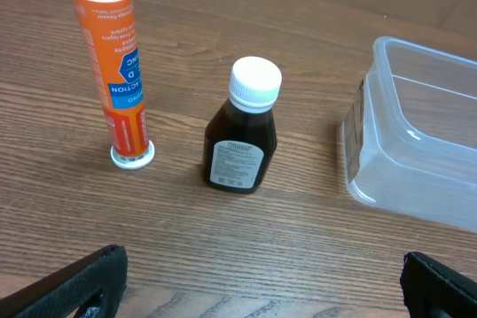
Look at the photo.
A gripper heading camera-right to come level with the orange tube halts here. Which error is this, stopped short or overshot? Overshot
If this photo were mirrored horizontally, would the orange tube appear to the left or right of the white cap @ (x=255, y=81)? Right
